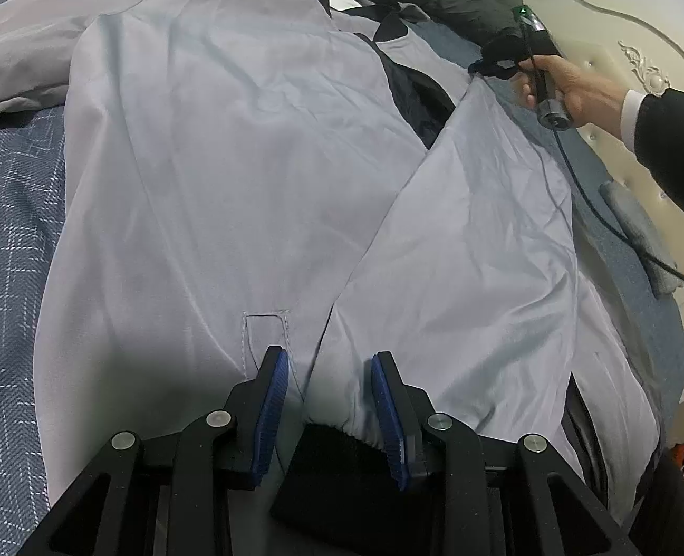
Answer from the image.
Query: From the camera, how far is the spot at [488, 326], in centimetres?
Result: 14.7 centimetres or so.
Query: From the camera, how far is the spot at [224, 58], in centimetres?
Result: 15.6 centimetres or so.
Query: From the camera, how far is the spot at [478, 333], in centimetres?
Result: 14.3 centimetres or so.
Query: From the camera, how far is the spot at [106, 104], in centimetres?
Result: 10.4 centimetres or so.
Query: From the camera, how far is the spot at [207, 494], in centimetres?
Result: 5.0 centimetres or so.
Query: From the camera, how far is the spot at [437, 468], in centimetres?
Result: 6.4 centimetres or so.
